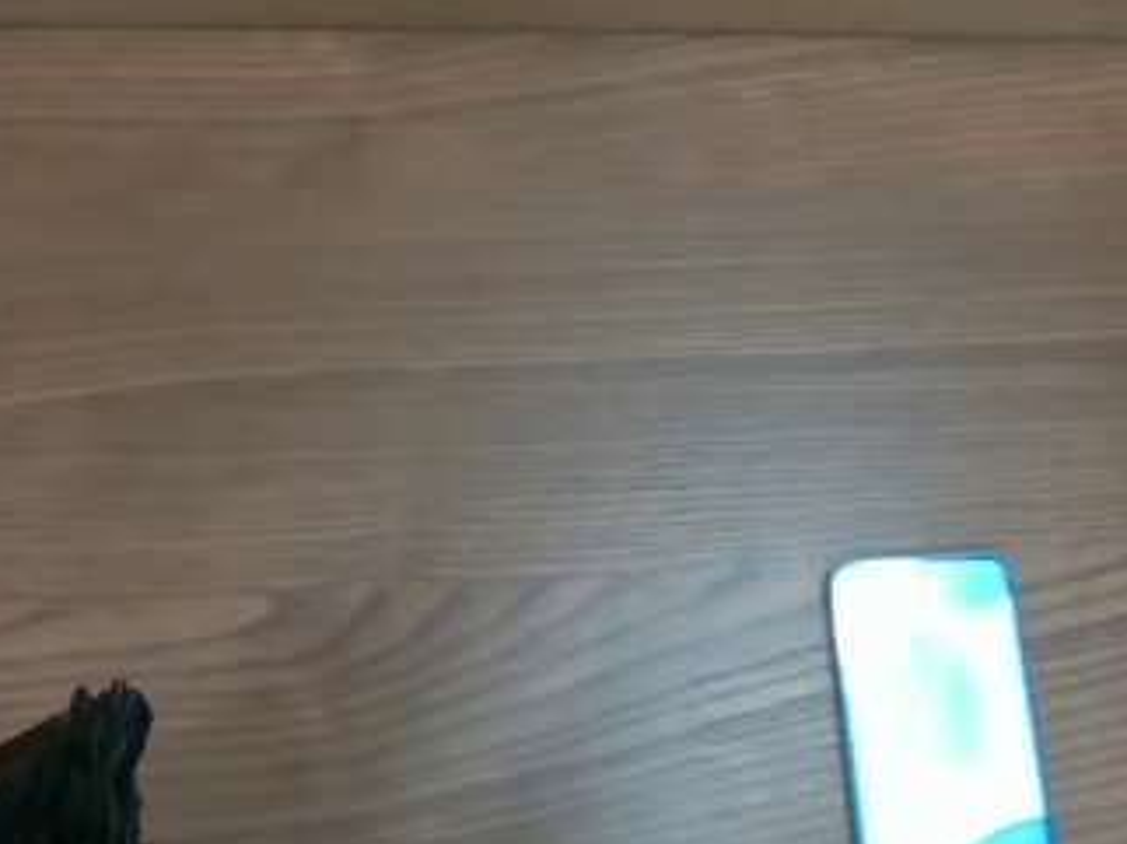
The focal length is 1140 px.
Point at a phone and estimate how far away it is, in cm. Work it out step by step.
Pixel: (932, 663)
Opposite edges: (852, 784), (1036, 763)
Apparent size = √((1036 - 852)² + (784 - 763)²) = 185 px
True size ≈ 7.3 cm
Depth = focal length · true size / apparent size = 1140 · 7.3 / 185 = 45.0 cm
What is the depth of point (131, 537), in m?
0.43
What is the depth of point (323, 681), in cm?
42.1
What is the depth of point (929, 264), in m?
0.52
